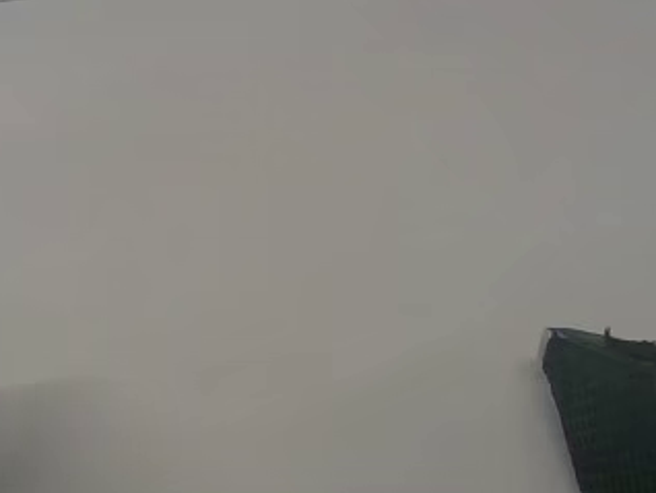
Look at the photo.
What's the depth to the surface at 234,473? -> I'd estimate 4.1 in.
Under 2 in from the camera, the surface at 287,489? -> No
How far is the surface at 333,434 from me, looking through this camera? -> Somewhere near 4.3 in.
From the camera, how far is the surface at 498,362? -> Maybe 4.6 in.
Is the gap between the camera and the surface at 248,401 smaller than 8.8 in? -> Yes
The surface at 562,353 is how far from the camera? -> 3.8 in from the camera.
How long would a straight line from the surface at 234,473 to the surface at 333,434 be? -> That's roughly 0.6 in.
